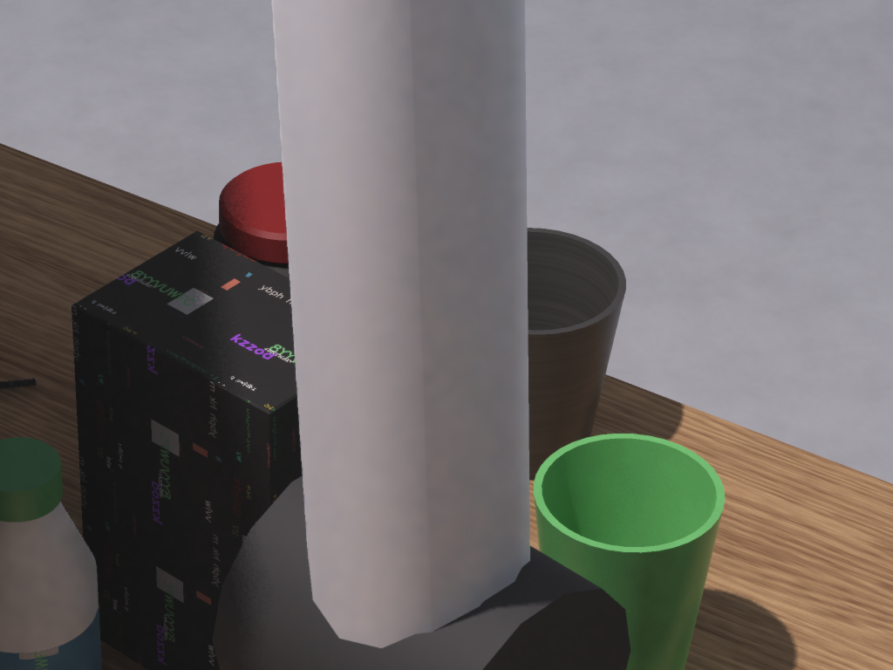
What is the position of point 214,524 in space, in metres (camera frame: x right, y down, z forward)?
(-0.083, 0.068, 1.198)

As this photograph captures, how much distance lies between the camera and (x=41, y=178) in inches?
60.92

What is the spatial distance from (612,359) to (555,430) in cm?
132.5

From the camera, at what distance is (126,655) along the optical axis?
127.6cm

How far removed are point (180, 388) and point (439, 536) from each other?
0.18m

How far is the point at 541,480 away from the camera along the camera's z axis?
1223mm

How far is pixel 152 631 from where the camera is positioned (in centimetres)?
125.7

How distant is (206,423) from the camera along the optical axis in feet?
3.85

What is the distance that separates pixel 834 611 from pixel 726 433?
120 mm

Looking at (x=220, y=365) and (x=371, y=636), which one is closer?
(x=371, y=636)

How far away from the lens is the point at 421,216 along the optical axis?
0.95 meters

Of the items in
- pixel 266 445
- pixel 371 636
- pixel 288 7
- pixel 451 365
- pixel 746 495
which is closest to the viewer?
pixel 288 7

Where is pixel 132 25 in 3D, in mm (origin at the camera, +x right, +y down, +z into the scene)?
(-291, -286, 3086)

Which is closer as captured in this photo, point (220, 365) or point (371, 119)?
point (371, 119)

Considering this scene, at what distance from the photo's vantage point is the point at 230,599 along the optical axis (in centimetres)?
109.3

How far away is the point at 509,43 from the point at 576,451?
1.087ft

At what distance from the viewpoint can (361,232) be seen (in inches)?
37.62
